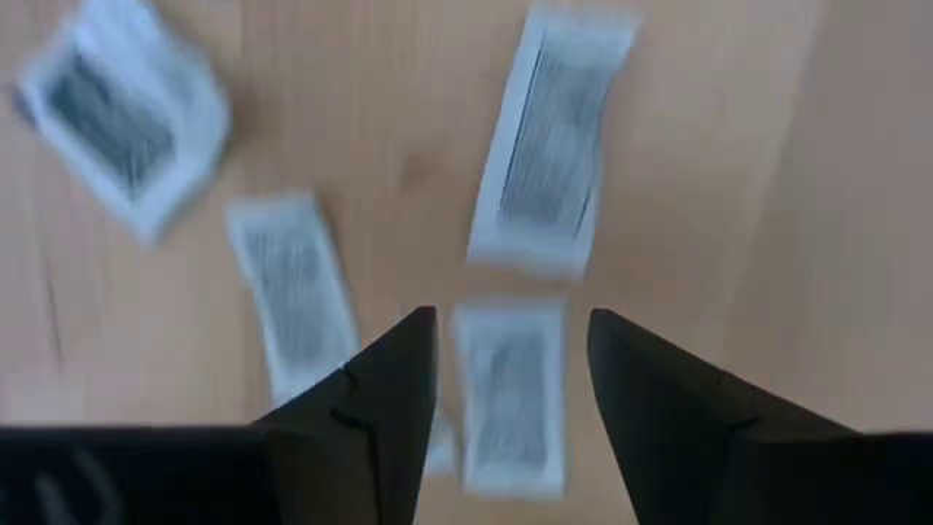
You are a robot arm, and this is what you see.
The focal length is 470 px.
The gripper should point straight at the white sachet seen at (121, 94). How far must it move in each in-plane direction?
left by 11.0 centimeters, up by 5.4 centimeters
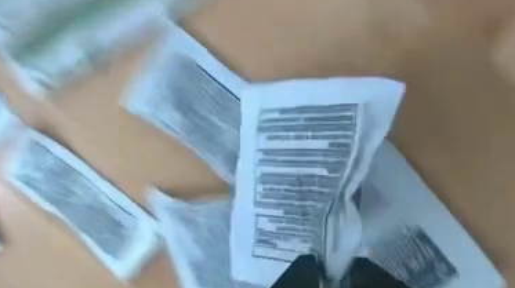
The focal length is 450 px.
The gripper should point straight at the white packet seen at (49, 172). How far must it move in each in-plane direction?
left by 9.9 centimeters, up by 1.2 centimeters
